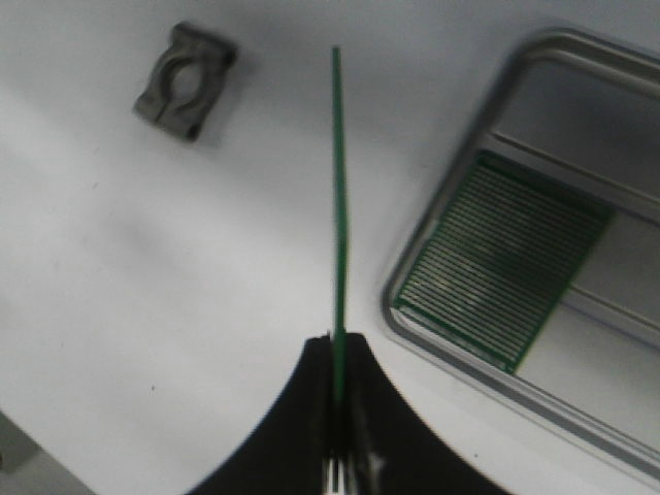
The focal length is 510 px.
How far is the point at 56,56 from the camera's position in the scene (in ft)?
1.056

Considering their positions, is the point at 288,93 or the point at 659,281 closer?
the point at 659,281

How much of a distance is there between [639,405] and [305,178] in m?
0.173

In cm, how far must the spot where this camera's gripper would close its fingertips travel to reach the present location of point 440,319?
12.2

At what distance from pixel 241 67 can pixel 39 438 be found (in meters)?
0.263

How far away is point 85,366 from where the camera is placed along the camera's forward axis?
0.310 metres

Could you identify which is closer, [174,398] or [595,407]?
[595,407]

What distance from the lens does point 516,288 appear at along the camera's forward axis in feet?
0.713

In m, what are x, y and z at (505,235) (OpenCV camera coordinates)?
(0.077, 0.000, 0.219)

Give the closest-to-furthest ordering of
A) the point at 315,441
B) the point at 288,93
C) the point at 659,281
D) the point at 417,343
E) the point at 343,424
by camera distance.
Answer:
1. the point at 315,441
2. the point at 343,424
3. the point at 659,281
4. the point at 417,343
5. the point at 288,93

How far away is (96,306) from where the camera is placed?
307 millimetres

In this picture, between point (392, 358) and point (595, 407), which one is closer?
point (595, 407)

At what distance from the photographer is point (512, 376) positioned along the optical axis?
0.713 feet

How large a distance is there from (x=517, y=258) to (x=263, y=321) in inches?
5.07

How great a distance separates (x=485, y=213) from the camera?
0.727 feet

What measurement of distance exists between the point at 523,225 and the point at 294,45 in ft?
0.471

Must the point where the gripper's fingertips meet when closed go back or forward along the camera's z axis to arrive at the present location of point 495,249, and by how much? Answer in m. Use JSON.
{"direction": "forward", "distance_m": 0.104}

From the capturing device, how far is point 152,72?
0.964 feet

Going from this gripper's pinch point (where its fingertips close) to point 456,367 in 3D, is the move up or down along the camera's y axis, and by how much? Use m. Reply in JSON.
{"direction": "down", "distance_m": 0.026}

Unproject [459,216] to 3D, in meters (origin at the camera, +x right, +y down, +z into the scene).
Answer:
(0.059, -0.009, 0.226)

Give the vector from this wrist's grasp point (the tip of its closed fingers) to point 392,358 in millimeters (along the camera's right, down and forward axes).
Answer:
(28, 26, 124)

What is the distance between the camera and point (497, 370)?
0.720 feet

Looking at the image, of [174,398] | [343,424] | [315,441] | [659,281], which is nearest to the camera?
[315,441]

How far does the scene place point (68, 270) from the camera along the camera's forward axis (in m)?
0.315

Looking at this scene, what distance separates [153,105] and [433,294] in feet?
0.589

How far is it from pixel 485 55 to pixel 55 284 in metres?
0.280

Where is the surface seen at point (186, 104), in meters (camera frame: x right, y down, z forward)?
(-0.075, -0.069, 0.271)
